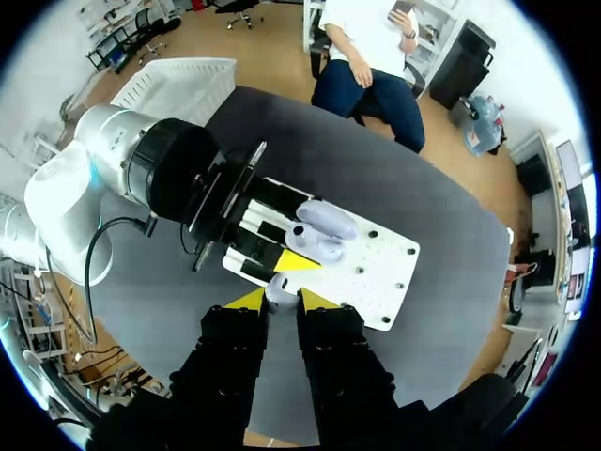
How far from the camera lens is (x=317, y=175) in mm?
329

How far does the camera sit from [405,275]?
284 millimetres

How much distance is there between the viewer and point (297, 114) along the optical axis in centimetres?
35.9

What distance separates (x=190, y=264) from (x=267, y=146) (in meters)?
0.247

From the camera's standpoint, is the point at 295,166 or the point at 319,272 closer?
the point at 319,272

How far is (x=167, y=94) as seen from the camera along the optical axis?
1.269 ft

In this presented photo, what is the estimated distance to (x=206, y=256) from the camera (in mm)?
161

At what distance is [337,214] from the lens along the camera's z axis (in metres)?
0.141

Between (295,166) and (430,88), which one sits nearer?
(295,166)

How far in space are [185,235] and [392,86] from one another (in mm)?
957

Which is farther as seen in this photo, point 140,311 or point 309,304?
point 140,311

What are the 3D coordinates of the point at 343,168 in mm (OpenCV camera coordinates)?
(93, -88, 332)

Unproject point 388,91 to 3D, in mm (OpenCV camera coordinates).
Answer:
(438, -568, 670)

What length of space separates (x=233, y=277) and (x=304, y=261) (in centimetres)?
17.9

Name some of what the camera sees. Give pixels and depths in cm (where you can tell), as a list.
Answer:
- earbud [280, 290]
- open case [315, 246]: 14.7 cm
- basket [179, 85]: 39.0 cm
- board [376, 272]: 28.7 cm
- lid [326, 221]: 14.0 cm

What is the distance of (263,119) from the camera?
1.170ft

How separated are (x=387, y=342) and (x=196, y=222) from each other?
1.127ft

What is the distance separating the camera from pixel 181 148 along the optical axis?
10.1 centimetres
